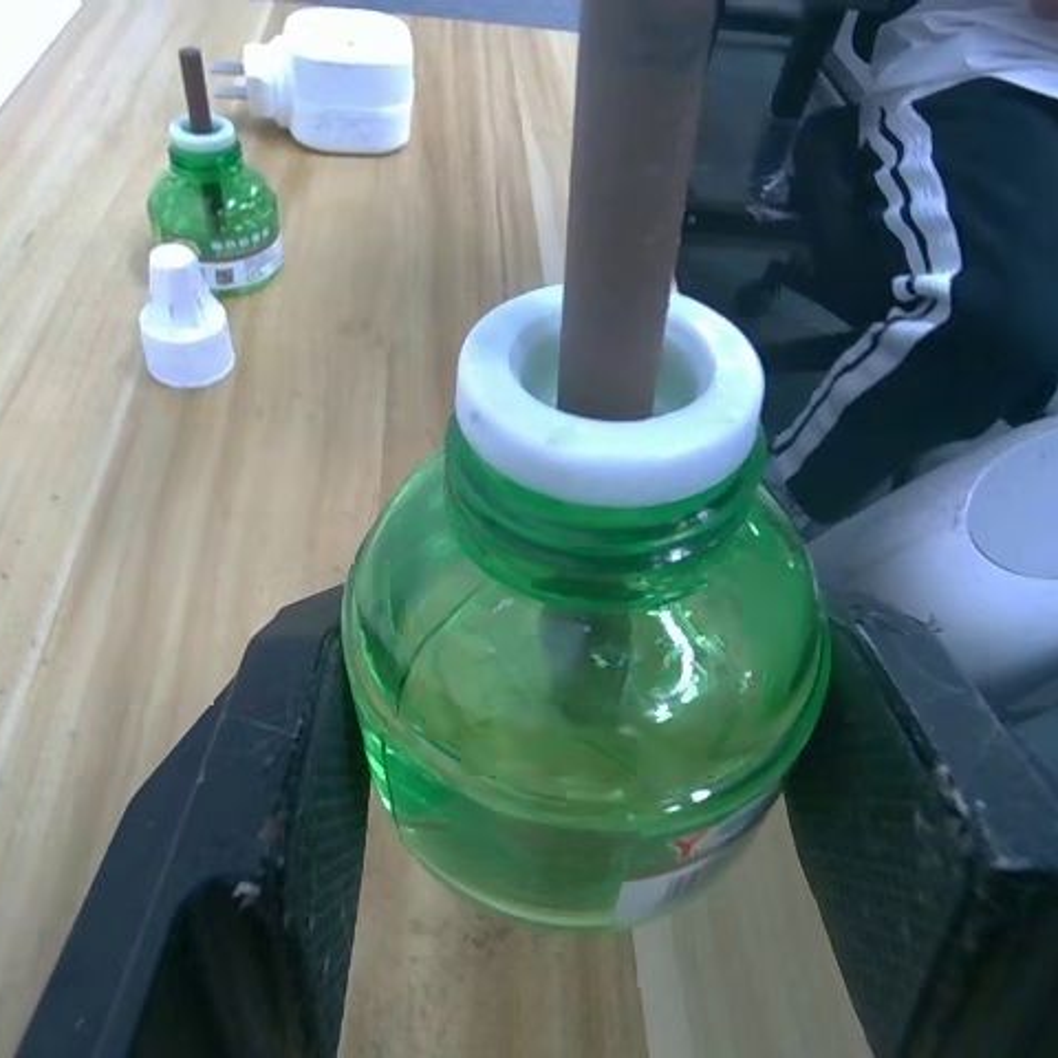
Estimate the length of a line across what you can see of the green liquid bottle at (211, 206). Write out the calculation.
Real size ≈ 3.9 cm
Edge pixels: (148, 206), (276, 206)
Size in pixels = 276 - 148 = 128 px
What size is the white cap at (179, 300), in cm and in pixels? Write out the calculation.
Real size ≈ 3.9 cm
Edge pixels: (171, 246), (194, 387)
Size in pixels = √((194 - 171)² + (387 - 246)²) = 143 px
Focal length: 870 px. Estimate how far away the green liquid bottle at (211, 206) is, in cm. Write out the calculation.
Depth = focal length · real size / size in pixels = 870 · 3.9 / 128 = 26.5 cm
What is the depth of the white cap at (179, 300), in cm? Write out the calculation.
Depth = focal length · real size / size in pixels = 870 · 3.9 / 143 = 23.7 cm
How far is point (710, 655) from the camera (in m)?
0.070
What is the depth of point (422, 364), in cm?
26.6
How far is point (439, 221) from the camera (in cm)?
32.2
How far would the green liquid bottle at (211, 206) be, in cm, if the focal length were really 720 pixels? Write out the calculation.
Depth = focal length · real size / size in pixels = 720 · 3.9 / 128 = 21.9 cm
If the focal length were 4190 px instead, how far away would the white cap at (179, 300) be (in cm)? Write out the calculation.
Depth = focal length · real size / size in pixels = 4190 · 3.9 / 143 = 114.3 cm
